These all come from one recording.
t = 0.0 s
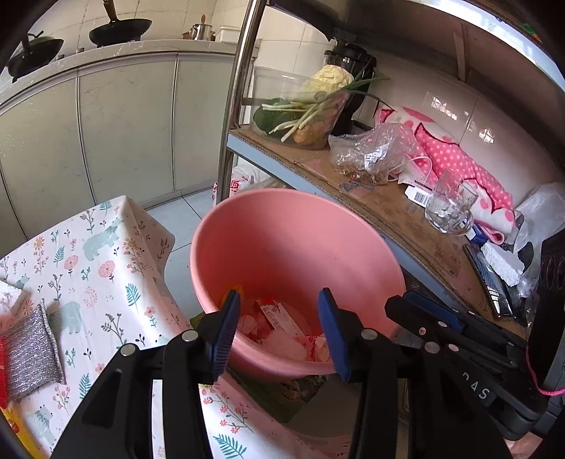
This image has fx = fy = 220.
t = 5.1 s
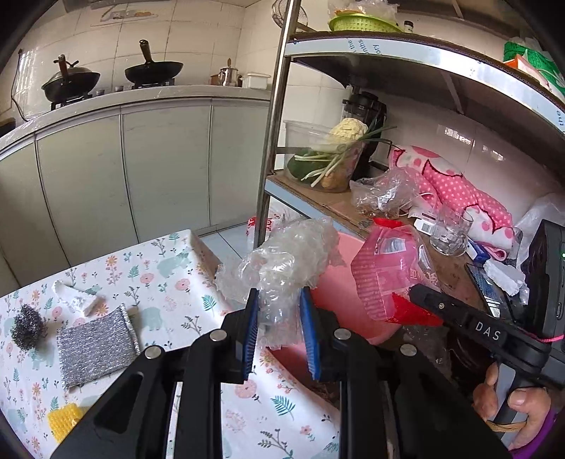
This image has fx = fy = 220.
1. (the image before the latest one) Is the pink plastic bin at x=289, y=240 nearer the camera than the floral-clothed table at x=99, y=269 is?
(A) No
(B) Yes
A
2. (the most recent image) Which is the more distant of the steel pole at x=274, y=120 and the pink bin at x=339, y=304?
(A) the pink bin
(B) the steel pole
B
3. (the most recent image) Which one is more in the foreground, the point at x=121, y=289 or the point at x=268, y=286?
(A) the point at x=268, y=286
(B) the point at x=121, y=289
A
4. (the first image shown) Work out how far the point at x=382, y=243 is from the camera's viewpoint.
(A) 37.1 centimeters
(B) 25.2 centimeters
B
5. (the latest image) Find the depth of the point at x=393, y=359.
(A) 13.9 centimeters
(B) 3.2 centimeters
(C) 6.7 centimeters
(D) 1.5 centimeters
C
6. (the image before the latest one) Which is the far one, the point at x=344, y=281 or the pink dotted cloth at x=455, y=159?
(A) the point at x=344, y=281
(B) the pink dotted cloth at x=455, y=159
B
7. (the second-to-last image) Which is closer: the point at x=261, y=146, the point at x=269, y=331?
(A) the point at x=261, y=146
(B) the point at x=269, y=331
B
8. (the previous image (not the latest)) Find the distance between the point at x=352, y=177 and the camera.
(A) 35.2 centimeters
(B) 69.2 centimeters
A
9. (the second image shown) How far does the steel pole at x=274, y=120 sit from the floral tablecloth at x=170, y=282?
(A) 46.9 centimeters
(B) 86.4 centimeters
A
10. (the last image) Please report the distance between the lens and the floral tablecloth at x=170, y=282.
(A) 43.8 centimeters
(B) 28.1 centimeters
B
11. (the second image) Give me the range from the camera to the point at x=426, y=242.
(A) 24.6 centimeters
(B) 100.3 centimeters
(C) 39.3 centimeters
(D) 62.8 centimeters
C
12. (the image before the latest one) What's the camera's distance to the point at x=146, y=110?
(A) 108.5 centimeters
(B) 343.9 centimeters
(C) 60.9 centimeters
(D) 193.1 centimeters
C
